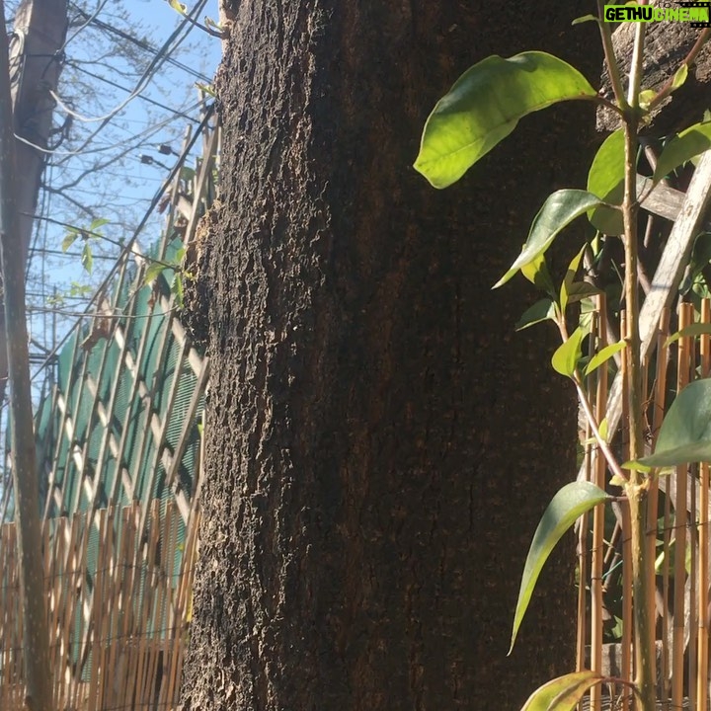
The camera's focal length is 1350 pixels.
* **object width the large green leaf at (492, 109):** 35 millimeters.
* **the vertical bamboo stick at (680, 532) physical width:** 7 millimeters.
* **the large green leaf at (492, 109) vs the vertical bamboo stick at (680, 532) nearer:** The large green leaf.
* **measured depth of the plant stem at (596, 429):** 729 millimeters.
